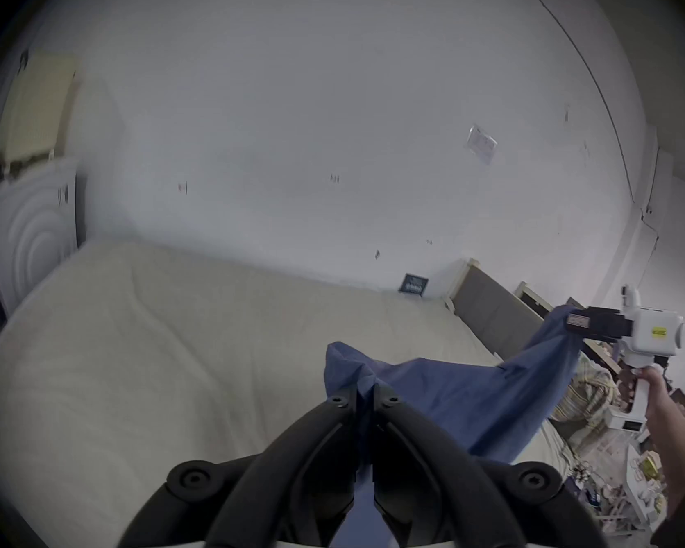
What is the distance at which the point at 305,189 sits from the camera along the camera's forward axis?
0.970 meters

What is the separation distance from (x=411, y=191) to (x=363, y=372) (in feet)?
3.631

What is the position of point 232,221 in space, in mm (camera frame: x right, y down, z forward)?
(-493, -236, 960)

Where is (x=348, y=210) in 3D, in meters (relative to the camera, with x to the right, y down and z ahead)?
(0.027, -0.293, 1.055)

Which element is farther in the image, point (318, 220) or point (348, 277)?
point (348, 277)

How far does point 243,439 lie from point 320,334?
0.432 metres

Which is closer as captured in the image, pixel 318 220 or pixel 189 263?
pixel 189 263

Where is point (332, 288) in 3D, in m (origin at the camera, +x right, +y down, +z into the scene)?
(-0.045, 0.066, 1.090)

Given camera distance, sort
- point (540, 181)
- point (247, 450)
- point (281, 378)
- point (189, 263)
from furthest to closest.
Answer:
point (540, 181) > point (189, 263) > point (281, 378) > point (247, 450)

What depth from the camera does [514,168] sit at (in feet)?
3.632

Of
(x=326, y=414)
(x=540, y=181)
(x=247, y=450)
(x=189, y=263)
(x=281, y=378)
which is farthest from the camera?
(x=540, y=181)

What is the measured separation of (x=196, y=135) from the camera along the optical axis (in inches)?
29.50

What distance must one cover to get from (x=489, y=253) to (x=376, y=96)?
1184 millimetres

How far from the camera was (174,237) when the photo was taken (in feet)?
3.013

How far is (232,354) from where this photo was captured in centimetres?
54.7

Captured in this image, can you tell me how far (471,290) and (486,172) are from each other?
709mm

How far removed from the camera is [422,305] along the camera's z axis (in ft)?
4.078

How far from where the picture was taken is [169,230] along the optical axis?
89.9cm

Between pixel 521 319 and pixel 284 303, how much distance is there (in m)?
1.067

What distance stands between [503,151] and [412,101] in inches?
25.98

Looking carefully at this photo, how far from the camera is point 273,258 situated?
1.078 meters

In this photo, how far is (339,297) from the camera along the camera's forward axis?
1.026 meters

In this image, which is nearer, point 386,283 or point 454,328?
point 454,328
